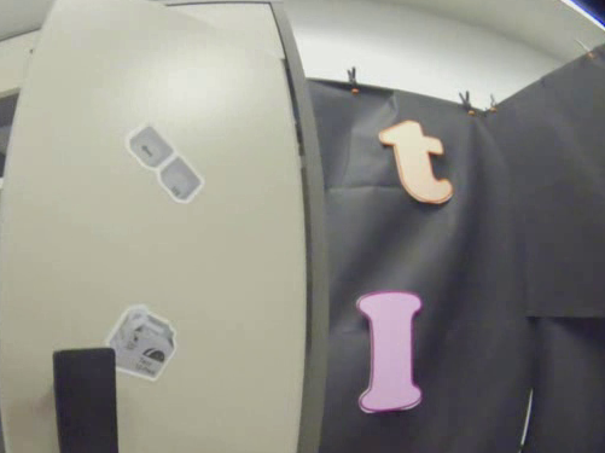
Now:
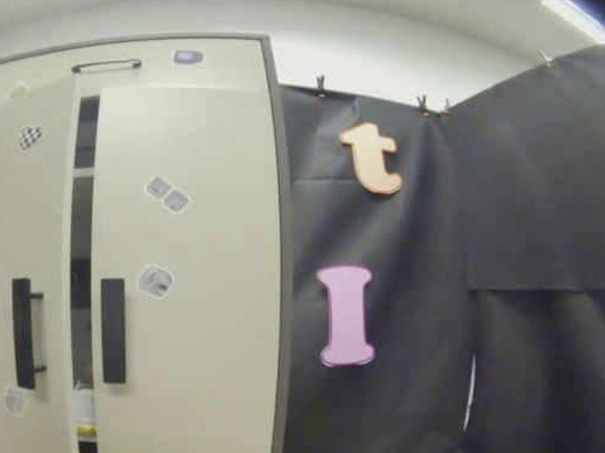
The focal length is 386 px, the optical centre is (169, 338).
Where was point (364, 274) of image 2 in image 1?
[411, 302]
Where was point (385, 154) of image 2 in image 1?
[432, 156]
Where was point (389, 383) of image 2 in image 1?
[435, 428]
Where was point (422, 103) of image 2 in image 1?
[465, 99]
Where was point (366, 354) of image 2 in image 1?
[412, 398]
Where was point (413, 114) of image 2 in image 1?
[457, 112]
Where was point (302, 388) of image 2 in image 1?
[337, 433]
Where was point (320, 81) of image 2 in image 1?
[351, 74]
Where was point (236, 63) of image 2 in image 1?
[240, 29]
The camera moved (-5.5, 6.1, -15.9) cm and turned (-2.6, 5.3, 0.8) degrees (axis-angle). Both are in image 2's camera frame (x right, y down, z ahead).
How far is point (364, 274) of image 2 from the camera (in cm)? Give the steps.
In image 1: (411, 302)
Lens distortion: too large to triangulate
Depth by eye: about 97.1 cm
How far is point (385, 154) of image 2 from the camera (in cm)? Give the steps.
In image 1: (432, 156)
Lens distortion: too large to triangulate
Depth by eye: about 93.4 cm
